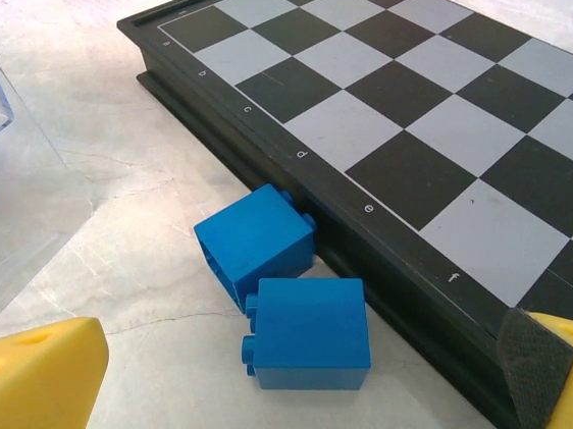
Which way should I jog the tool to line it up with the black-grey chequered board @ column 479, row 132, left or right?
Should be right.

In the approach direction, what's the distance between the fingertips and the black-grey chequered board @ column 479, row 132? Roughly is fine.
The black-grey chequered board @ column 479, row 132 is 11 centimeters ahead.

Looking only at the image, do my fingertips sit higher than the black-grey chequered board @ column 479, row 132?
No.

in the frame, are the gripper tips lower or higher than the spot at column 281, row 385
In the frame, the gripper tips appear higher than the spot at column 281, row 385.

